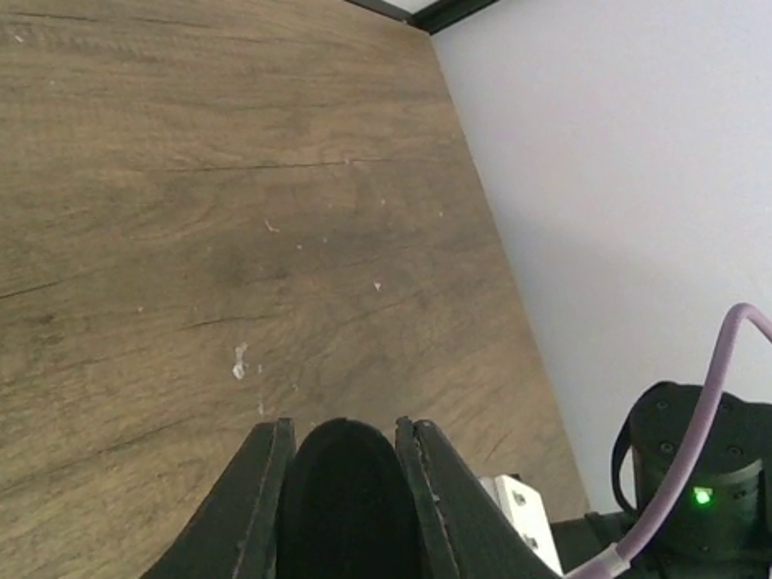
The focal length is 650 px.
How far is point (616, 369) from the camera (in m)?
0.785
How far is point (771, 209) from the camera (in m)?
0.691
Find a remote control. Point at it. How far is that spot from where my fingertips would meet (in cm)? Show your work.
Where the fingertips would meet: pixel (344, 460), depth: about 9.5 cm
Remote control: pixel (343, 517), depth: about 6.7 cm
Ahead = object depth - fingertip depth = 6.7 - 9.5 = -2.8 cm
Right of the fingertips: about 0.0 cm
Down from the fingertips: about -0.4 cm
Total distance = sqrt(ahead^2 + right^2 + down^2) = sqrt((-2.8)^2 + 0.0^2 + (-0.4)^2) = 2.8 cm
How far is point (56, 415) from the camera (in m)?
0.268
